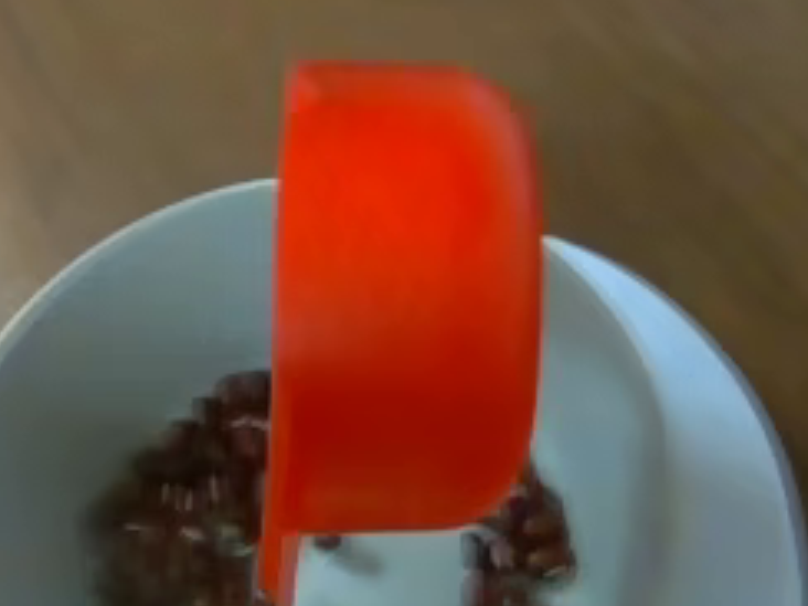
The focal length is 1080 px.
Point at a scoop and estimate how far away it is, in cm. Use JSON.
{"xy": [405, 346], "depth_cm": 9.8}
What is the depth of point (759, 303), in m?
0.264
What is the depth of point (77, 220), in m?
0.320
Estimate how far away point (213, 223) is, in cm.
20.3
